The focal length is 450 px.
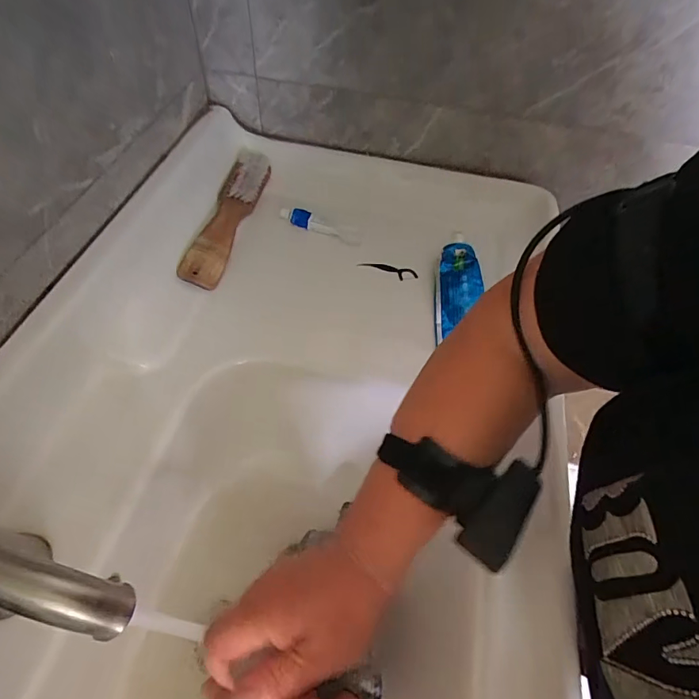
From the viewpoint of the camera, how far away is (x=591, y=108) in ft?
1.679

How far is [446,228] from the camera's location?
55.0 cm

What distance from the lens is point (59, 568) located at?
250mm

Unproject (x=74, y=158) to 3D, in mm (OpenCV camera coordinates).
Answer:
(-229, -160, 372)

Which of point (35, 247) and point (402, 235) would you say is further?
point (402, 235)

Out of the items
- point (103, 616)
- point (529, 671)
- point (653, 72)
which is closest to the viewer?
point (103, 616)

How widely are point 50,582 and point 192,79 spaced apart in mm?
498

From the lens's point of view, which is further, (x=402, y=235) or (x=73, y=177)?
(x=402, y=235)

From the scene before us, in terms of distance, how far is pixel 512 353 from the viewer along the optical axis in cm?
29.7

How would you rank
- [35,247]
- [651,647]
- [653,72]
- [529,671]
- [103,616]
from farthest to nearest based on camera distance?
[653,72] → [35,247] → [529,671] → [103,616] → [651,647]

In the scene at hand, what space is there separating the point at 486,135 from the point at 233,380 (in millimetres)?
423

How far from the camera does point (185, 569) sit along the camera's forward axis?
0.420 m

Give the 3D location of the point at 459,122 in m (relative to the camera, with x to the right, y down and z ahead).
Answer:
(0.132, -0.274, 0.537)

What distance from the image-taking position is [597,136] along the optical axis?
53.1cm

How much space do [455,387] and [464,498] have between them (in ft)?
0.246

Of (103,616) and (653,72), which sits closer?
(103,616)

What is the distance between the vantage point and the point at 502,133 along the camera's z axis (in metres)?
0.548

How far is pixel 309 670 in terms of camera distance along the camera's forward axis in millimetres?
259

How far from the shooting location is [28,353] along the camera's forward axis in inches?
15.44

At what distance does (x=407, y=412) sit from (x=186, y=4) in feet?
1.552

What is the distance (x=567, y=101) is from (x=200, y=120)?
16.86 inches

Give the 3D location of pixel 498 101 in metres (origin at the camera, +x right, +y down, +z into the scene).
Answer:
(0.172, -0.286, 0.515)

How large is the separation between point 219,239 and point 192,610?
375 mm
